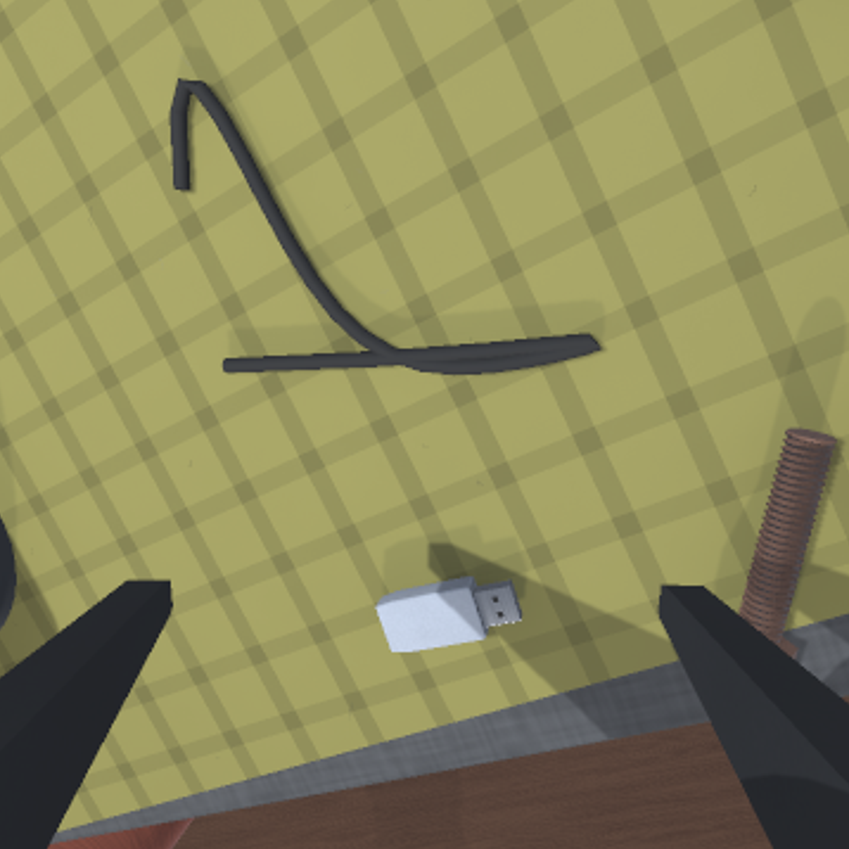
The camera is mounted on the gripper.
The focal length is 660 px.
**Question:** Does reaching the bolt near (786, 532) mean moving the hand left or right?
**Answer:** Right

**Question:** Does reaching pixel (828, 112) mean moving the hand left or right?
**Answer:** Right

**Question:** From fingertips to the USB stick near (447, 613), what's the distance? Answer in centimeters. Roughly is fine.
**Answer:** 8 cm

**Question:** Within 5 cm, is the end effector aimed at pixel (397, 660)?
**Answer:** No

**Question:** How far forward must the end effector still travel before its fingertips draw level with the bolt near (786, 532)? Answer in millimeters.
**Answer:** 43 mm

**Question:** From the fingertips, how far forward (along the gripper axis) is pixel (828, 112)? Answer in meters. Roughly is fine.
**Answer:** 0.06 m

